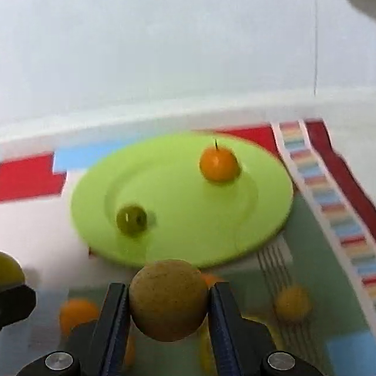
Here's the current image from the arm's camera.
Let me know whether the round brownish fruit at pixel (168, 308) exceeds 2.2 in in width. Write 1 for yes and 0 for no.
0
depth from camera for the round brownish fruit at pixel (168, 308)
The camera is 109 mm from the round brownish fruit at pixel (168, 308).
